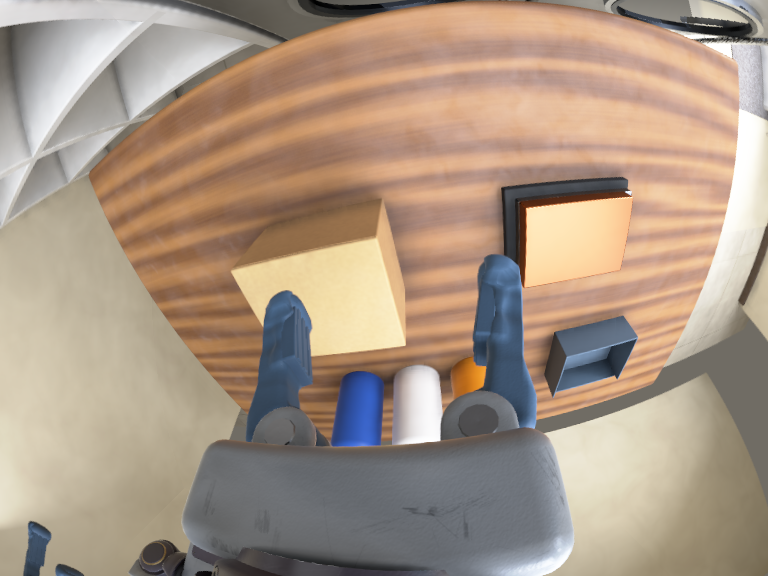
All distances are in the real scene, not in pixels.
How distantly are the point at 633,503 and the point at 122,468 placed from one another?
3.717 meters

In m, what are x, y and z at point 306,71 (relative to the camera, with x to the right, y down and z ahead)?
(-0.079, -0.222, 0.239)

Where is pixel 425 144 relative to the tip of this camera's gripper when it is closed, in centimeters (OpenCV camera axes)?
(4.2, -15.3, 16.1)

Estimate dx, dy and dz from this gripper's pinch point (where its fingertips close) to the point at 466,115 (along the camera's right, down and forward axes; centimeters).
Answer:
(8.3, -18.0, 13.9)

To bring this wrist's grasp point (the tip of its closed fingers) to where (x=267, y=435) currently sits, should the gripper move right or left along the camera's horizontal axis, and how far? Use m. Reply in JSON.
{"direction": "left", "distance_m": 0.033}

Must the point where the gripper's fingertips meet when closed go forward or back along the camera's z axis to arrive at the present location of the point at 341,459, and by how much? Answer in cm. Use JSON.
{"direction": "back", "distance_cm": 7.8}

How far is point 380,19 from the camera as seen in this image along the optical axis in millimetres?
205

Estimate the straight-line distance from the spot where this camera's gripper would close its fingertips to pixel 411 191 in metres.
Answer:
0.224

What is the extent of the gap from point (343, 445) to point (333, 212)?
0.322 meters

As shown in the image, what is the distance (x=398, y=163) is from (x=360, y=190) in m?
0.052

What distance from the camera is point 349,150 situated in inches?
11.47

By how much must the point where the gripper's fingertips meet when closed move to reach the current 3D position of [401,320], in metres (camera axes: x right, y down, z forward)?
(0.016, 0.032, 0.185)

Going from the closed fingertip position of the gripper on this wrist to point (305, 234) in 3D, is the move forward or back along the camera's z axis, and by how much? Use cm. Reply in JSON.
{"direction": "forward", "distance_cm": 16.3}

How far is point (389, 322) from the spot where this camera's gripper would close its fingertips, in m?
0.172

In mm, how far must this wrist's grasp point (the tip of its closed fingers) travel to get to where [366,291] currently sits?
149

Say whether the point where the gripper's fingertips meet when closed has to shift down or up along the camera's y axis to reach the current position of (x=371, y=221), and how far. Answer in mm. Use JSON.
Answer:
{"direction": "up", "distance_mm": 64}

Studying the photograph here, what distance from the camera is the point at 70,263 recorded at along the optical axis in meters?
0.849

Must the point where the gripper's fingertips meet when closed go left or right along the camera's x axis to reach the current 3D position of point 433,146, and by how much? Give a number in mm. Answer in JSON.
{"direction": "right", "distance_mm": 50}

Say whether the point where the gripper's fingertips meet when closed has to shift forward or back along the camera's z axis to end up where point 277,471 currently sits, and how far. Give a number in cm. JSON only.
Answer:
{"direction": "back", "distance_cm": 7.9}

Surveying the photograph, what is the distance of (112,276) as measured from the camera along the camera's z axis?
3.672ft
